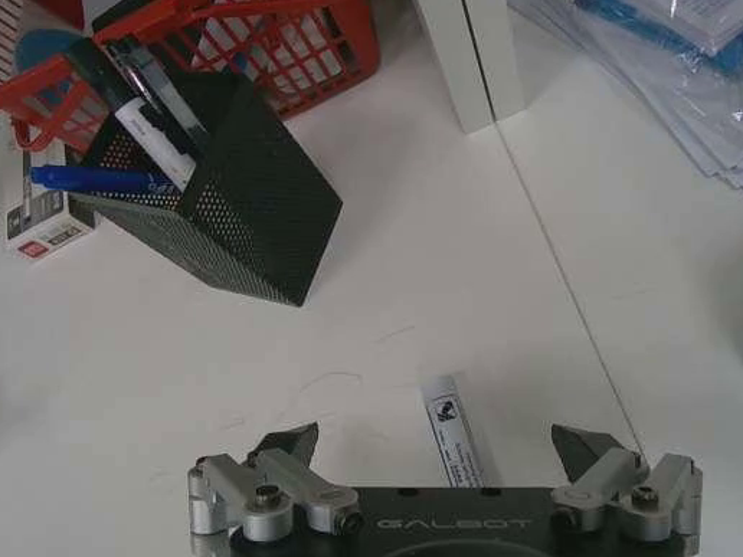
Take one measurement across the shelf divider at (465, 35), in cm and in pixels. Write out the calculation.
Physical span ≈ 3.9 cm
Edges: (432, 48), (510, 20)
Apparent span = √((510 − 432)² + (48 − 20)²) = 83 px
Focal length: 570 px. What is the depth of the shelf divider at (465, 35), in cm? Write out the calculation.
Distance from the camera = focal length × physical span ÷ apparent span = 570 × 3.9 ÷ 83 = 26.8 cm
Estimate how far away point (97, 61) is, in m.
0.248
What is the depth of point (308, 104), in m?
0.374
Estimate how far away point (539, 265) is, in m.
0.290
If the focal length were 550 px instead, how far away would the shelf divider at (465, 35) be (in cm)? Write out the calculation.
Distance from the camera = focal length × physical span ÷ apparent span = 550 × 3.9 ÷ 83 = 25.8 cm
